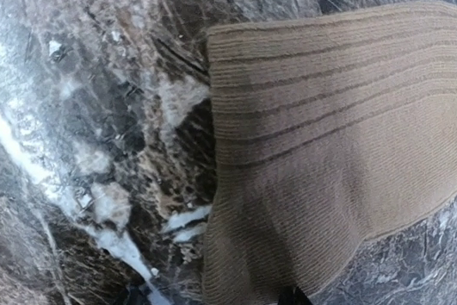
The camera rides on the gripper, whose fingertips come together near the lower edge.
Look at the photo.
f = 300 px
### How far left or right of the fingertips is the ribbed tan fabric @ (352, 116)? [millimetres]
Right by 44 mm.

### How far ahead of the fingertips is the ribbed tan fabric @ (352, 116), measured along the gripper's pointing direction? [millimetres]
34 mm.

